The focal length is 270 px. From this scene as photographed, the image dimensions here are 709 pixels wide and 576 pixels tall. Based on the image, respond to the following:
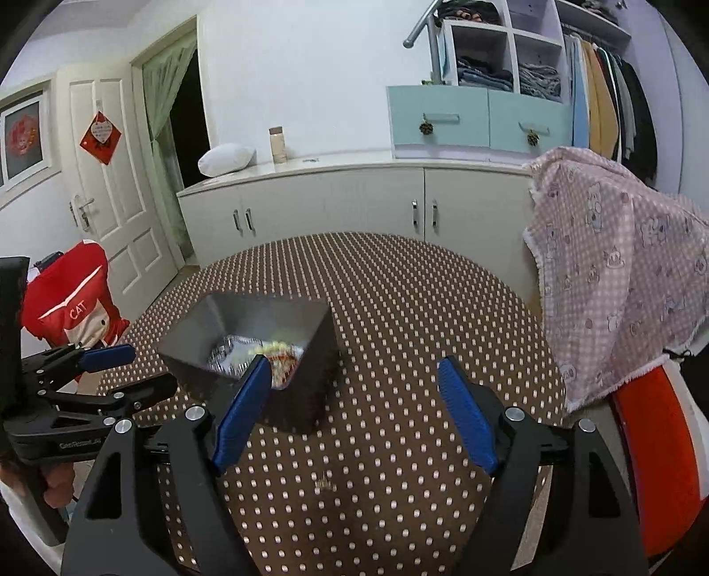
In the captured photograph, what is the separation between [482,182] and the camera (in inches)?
32.23

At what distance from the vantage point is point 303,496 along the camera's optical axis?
150 mm

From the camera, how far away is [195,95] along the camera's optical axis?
145.5 cm

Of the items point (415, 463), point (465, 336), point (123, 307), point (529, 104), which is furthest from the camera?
point (123, 307)

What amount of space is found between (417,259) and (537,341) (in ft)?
0.716

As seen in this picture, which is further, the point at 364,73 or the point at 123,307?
the point at 123,307

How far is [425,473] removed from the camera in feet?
0.515

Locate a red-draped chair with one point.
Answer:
(73,306)

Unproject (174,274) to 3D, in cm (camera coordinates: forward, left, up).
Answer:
(202.9, 156.9, 13.0)

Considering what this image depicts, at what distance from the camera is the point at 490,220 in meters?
0.884

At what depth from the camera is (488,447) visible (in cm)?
6.1

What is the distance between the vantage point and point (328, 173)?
3.030ft

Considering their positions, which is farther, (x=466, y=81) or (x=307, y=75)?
(x=307, y=75)

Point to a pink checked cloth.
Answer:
(621, 293)

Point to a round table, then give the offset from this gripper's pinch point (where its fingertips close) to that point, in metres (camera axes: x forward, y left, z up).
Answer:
[421, 301], offset (0.190, -0.079, 0.022)

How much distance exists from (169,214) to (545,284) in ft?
8.599

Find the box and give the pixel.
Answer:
[306, 381]

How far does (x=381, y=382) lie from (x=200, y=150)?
2.397 meters

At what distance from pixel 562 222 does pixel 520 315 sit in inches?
27.21

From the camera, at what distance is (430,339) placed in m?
0.268

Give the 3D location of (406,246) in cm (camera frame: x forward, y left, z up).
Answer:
(44.5, -8.6, 7.1)
